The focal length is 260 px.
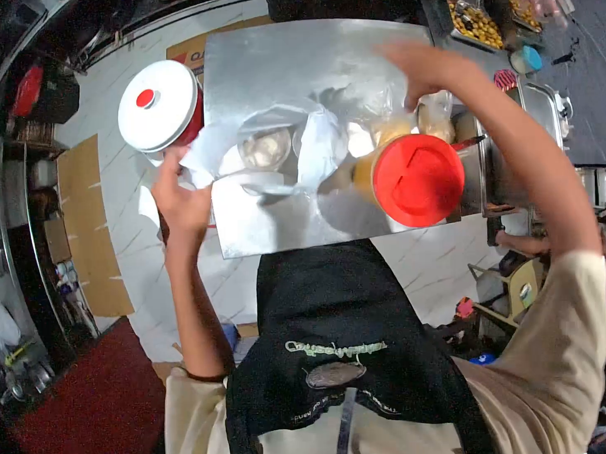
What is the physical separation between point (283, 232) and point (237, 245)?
122 millimetres

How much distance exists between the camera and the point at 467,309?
1658mm

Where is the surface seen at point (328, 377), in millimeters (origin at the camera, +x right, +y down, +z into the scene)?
(20, 142, 208)

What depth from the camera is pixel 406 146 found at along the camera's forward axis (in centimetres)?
36.5

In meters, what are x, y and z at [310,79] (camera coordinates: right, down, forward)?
(0.008, -0.378, 0.581)

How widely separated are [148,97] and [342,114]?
51.3cm

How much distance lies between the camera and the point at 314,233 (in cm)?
65.7

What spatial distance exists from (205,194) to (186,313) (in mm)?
161

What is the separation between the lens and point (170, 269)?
0.990 feet

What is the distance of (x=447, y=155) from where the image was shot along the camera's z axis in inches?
14.21

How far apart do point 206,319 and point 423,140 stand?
424 millimetres

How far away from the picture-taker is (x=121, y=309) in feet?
4.865

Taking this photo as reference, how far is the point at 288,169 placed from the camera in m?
0.606

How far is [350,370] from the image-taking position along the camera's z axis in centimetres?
21.7

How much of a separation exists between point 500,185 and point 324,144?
46.5 centimetres

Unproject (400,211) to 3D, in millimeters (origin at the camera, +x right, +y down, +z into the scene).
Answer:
(162, -26, 407)

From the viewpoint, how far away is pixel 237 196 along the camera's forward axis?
2.105ft
